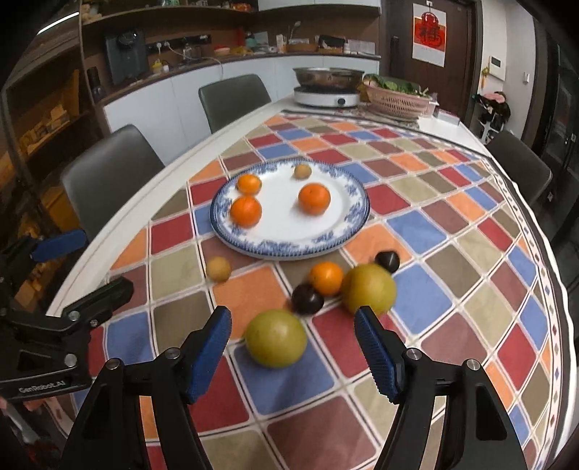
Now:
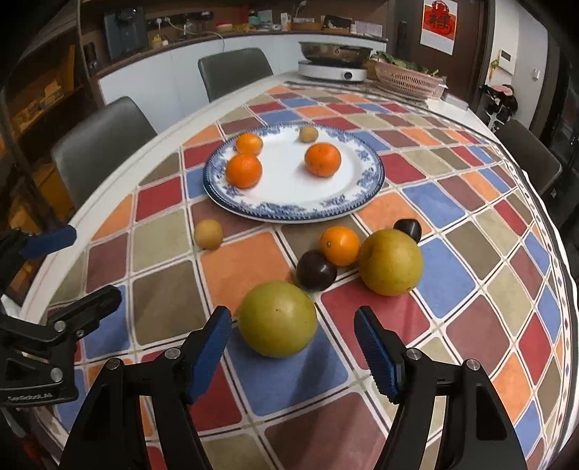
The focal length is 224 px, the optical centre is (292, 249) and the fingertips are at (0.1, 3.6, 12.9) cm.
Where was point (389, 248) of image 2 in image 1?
[365, 281]
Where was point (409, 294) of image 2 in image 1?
[386, 315]
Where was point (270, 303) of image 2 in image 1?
[269, 325]
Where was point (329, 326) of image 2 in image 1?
[318, 343]
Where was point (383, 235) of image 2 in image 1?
[361, 269]
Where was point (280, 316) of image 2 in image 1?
[277, 335]
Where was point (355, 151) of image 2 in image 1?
[344, 186]
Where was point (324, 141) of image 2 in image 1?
[315, 181]
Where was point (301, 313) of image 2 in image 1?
[295, 333]
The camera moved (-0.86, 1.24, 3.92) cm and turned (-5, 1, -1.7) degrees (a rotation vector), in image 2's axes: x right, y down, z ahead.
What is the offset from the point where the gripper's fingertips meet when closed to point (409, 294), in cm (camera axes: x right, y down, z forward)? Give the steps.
In image 1: (386, 315)
Lens distortion: too large to triangulate
Depth by eye: about 16.1 cm
Right of the camera: about 9.4 cm
Down from the camera: about 3.7 cm
Offset = (right, down, depth) - fingertips = (9.4, 3.7, 16.1) - (0.1, 3.6, 12.9) = (9.3, 0.1, 3.2) cm
Is that point where the fingertips would close? no
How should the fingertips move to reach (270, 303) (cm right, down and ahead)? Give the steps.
In image 1: (269, 325)
Lens distortion: small
With the camera's turn undone = (269, 325) rotated by (5, -1, 1.7) degrees = (264, 303)
Disparity in x = 264 - 270 = -6 px, too small to triangulate
Depth by eye: about 11.6 cm
Right of the camera = (x - centre x) * depth / focal length = (270 - 292) * 11.6 / 224 = -1.1 cm
Down from the camera = (y - centre y) * depth / focal length = (303 - 249) * 11.6 / 224 = 2.8 cm
Offset = (right, down, depth) - fingertips = (-1.1, 2.8, 11.6) - (0.1, 3.6, 12.9) = (-1.2, -0.8, -1.3) cm
Is that point where the fingertips would close? maybe
